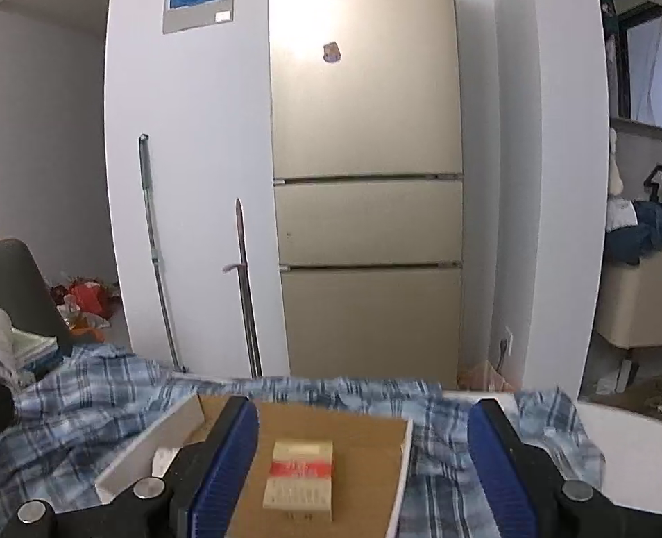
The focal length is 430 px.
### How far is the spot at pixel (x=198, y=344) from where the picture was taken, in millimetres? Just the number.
1905

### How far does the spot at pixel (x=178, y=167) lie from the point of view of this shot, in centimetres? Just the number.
171.2

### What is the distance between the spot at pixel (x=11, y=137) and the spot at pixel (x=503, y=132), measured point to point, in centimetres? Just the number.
305.9

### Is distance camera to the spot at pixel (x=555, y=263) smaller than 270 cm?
yes

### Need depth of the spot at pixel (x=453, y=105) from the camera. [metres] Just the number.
1.059

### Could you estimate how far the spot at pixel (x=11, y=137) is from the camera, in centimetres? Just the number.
228.4

